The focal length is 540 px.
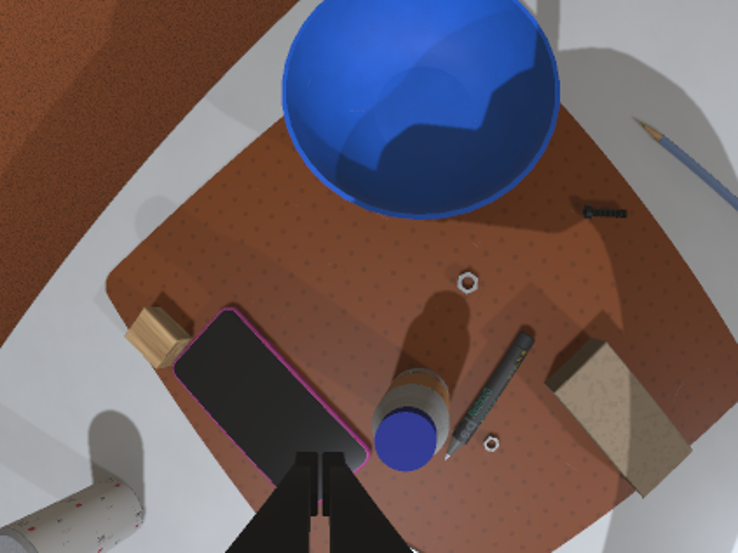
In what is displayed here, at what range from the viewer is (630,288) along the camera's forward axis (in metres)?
0.344

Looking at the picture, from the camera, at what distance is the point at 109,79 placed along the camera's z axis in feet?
1.935

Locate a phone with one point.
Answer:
(262, 398)

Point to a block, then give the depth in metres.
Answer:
(157, 337), 0.364 metres

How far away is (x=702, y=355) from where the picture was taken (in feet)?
1.097

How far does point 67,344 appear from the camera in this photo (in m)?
0.407

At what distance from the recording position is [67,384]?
0.405 meters

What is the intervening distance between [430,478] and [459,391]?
0.215ft

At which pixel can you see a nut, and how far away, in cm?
(473,278), 35.4 cm

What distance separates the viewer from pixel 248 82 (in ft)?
1.281

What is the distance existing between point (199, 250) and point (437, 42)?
23.1 centimetres

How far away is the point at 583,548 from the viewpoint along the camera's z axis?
34.1cm

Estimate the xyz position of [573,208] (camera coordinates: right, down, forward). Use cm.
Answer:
(14.1, -4.6, 35.2)

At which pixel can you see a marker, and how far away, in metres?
[491,391], 0.344 metres

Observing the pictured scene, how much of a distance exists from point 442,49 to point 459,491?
1.018 feet

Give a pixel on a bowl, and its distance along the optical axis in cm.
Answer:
[421, 91], 36.6 cm

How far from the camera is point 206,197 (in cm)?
39.0

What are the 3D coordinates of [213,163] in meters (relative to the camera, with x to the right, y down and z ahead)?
(-0.117, -0.086, 0.392)

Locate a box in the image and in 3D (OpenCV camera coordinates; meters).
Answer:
[620,416], at (0.158, 0.086, 0.306)
